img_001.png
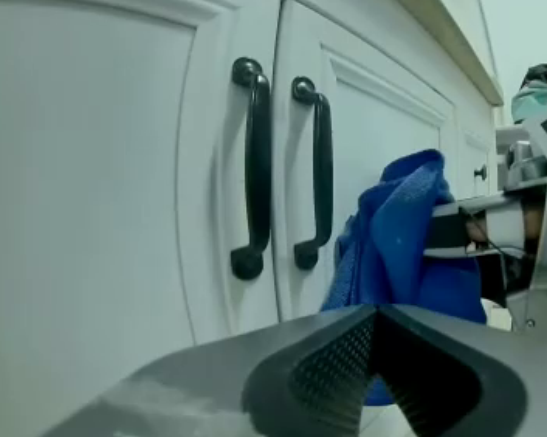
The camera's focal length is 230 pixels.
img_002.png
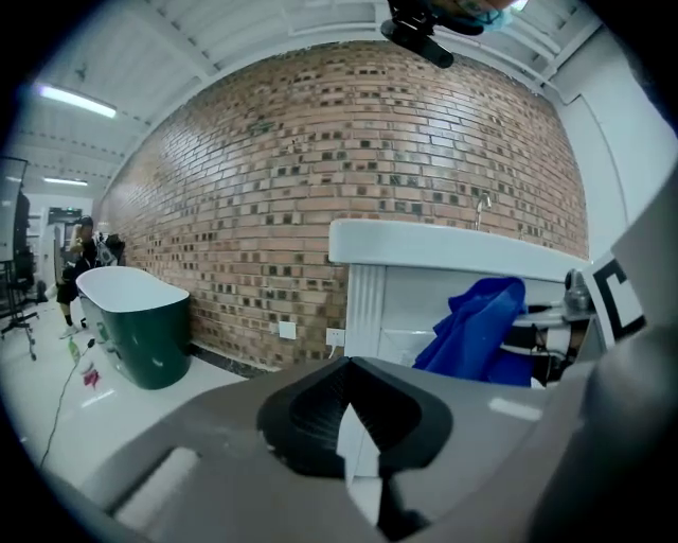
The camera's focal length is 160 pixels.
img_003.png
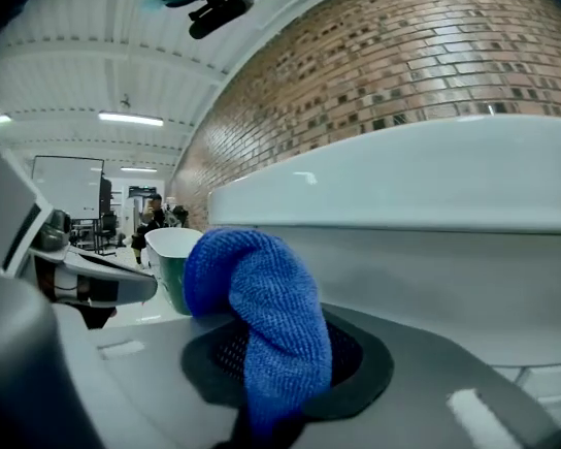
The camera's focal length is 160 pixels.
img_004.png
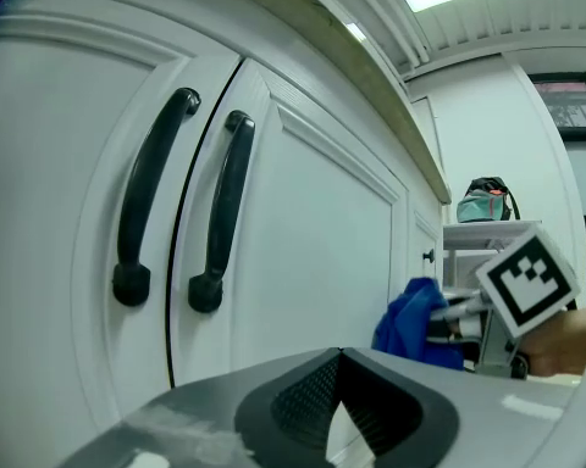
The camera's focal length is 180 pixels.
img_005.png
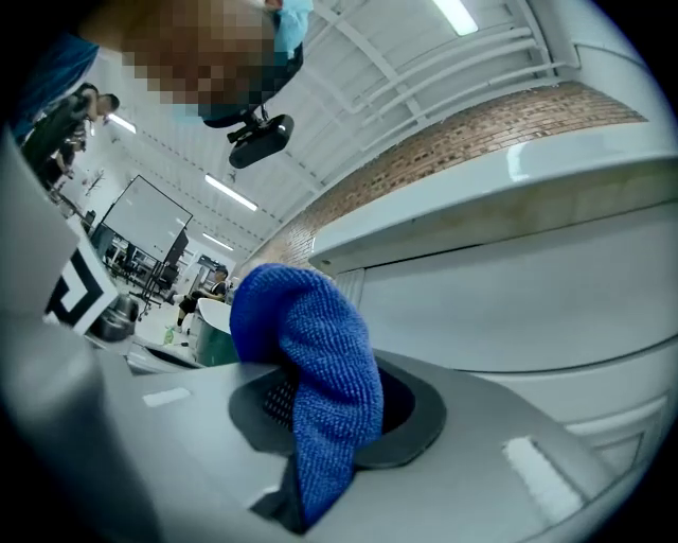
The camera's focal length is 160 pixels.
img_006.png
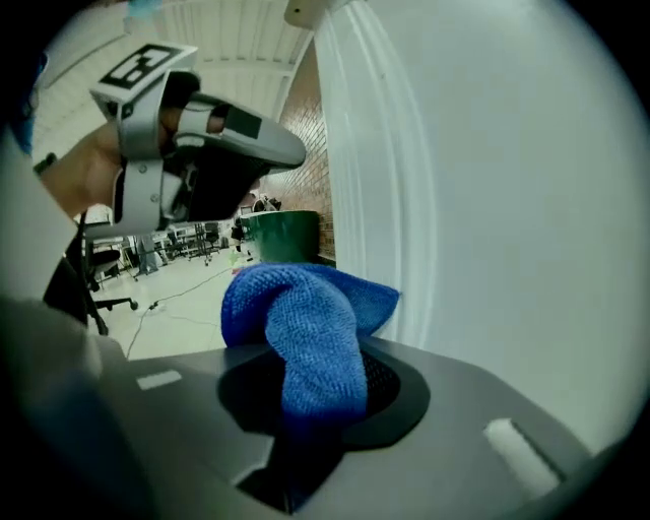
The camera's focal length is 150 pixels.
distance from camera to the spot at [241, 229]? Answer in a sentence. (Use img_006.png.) The spot at [241, 229] appears at a camera distance of 96.7 inches.
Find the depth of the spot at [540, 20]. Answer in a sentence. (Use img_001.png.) The camera is separated from the spot at [540, 20] by 18.6 inches.
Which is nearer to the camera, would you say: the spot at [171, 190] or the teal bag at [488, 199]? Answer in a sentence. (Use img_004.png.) Of the spot at [171, 190] and the teal bag at [488, 199], the lower depth value goes to the spot at [171, 190].
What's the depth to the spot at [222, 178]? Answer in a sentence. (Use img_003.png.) The distance from the camera to the spot at [222, 178] is 58.1 inches.
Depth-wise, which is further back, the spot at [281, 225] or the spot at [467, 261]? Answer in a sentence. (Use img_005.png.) When the spot at [281, 225] and the spot at [467, 261] are compared by camera distance, the farther is the spot at [281, 225].
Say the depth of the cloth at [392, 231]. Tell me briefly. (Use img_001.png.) The cloth at [392, 231] is at a depth of 5.0 inches.
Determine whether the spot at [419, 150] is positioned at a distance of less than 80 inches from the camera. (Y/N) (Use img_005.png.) Y.
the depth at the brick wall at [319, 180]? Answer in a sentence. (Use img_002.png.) The distance from the camera to the brick wall at [319, 180] is 25.9 inches.
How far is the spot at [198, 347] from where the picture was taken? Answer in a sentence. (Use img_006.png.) From where the picture was taken, the spot at [198, 347] is about 17.1 inches away.
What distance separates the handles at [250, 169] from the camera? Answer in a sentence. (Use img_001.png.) The estimated depth of the handles at [250, 169] from the camera is 4.3 inches.
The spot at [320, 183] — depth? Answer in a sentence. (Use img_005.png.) Along the camera's viewing axis, the spot at [320, 183] is 100.1 inches out.
